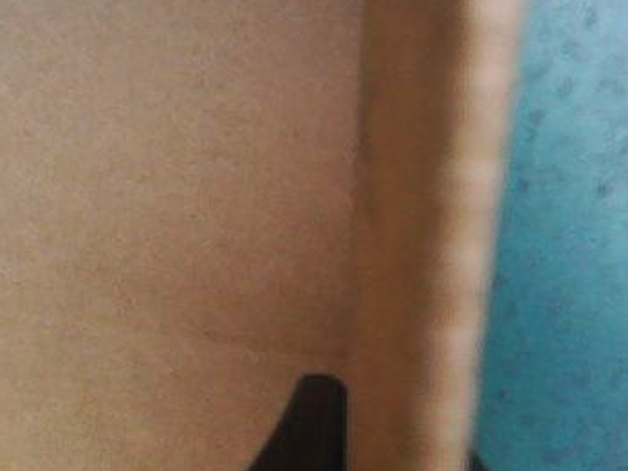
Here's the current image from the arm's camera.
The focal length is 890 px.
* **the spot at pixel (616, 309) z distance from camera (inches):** 7.0
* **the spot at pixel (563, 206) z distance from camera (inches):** 7.0
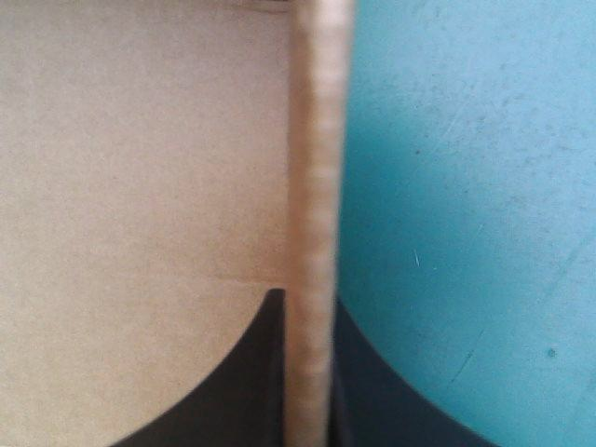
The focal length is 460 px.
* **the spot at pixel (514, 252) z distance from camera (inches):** 8.9
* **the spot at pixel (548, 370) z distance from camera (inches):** 8.8
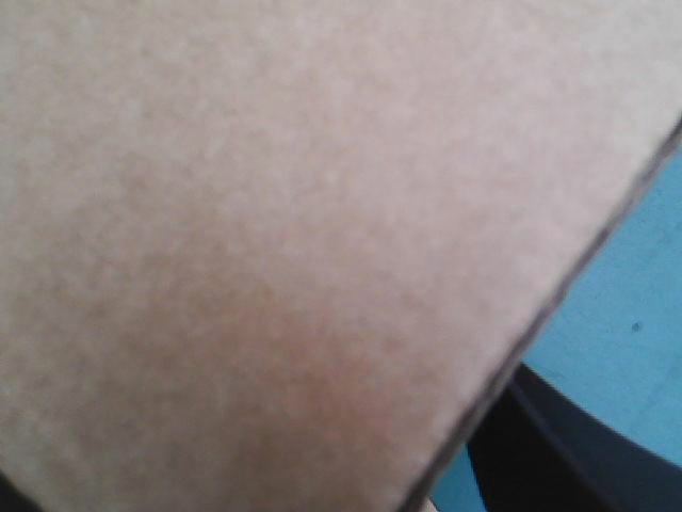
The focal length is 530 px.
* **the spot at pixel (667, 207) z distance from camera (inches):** 9.1
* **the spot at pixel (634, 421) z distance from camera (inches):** 8.6
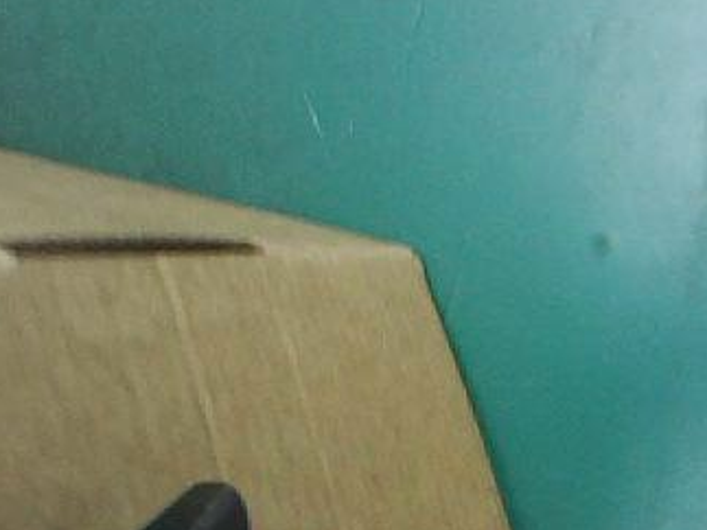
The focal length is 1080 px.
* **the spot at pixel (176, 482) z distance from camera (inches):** 5.9
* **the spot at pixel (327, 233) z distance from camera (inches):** 9.4
